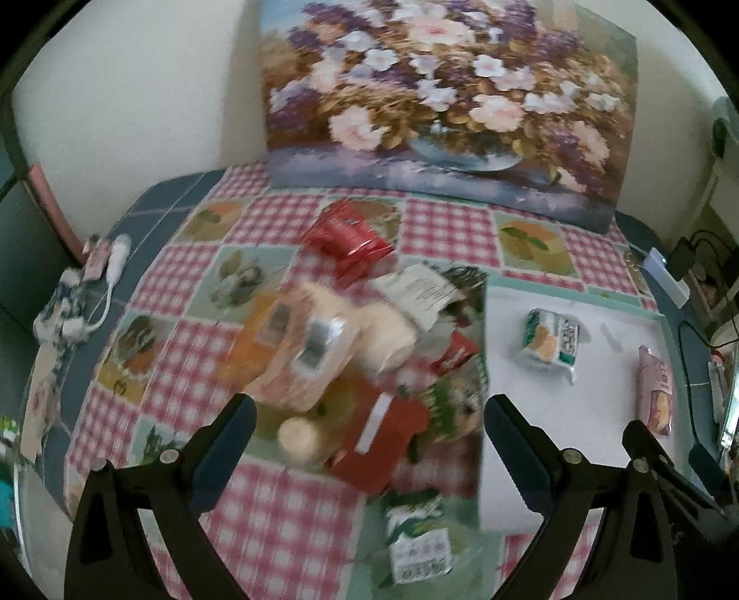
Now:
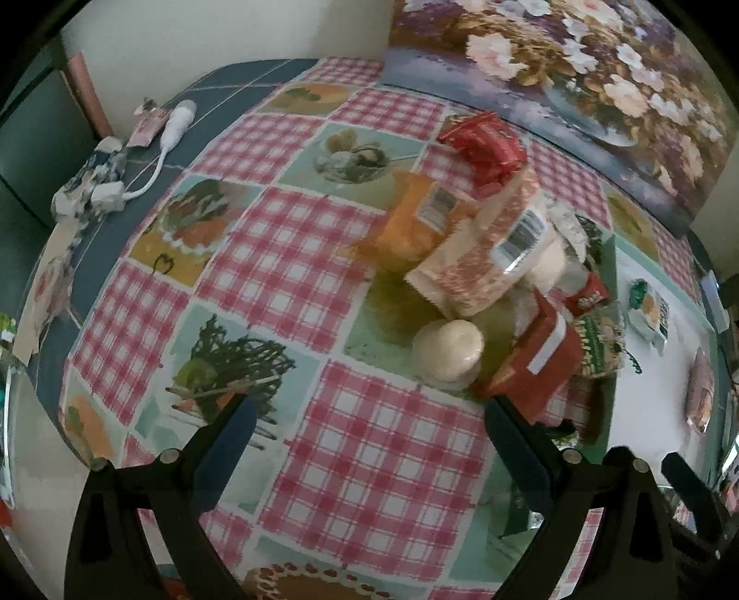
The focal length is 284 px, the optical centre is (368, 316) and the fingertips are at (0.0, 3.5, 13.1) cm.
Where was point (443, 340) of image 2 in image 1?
[278, 436]
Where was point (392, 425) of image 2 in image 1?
[270, 500]
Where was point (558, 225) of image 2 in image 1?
[397, 301]
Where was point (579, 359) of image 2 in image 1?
[412, 432]
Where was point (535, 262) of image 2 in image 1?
[347, 355]
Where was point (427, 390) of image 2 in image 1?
[293, 471]
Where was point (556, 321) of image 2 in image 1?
[374, 405]
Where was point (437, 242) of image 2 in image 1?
[271, 357]
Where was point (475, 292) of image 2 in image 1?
[290, 397]
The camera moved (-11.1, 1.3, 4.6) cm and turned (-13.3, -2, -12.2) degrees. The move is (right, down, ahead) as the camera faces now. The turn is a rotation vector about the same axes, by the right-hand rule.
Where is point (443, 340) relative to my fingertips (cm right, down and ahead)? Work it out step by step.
Same point in image 1: (278, 436)
Lens distortion: too large to triangulate
Depth ≈ 15.5 cm
Right of the camera = (x - centre x) × depth / focal length = (443 - 368) × 15.5 / 284 = 4.1 cm
Down from the camera = (y - centre y) × depth / focal length = (340 - 316) × 15.5 / 284 = 1.3 cm
Offset = (right, down, depth) - fingertips = (4.1, 1.3, 15.5) - (0.0, 3.5, 13.1) = (4.1, -2.2, 2.4) cm
Would closing now pinch that exact spot? no
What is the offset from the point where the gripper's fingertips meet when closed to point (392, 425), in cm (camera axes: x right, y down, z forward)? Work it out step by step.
Same point in image 1: (270, 500)
Lens distortion: too large to triangulate
Depth ≈ 16.8 cm
Right of the camera ≈ 1.5 cm
Down from the camera ≈ 6.8 cm
Offset = (right, down, depth) - fingertips = (1.5, 6.8, 16.8) - (0.0, 3.5, 13.1) = (1.5, 3.3, 3.7) cm
Would closing now pinch that exact spot? no
